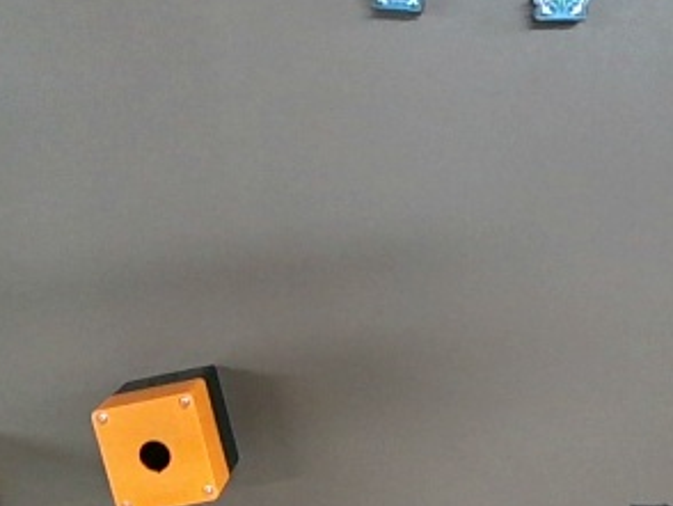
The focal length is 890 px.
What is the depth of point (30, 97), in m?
0.63
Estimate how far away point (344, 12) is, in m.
0.62
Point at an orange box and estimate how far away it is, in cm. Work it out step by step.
Position in the image: (163, 433)
Edges: (103, 459), (230, 427)
Size in pixels = √((230 - 103)² + (459 - 427)²) = 131 px
True size ≈ 8.7 cm
Distance from the camera = focal length · true size / size in pixels = 890 · 8.7 / 131 = 59.1 cm
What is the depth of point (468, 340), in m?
0.65
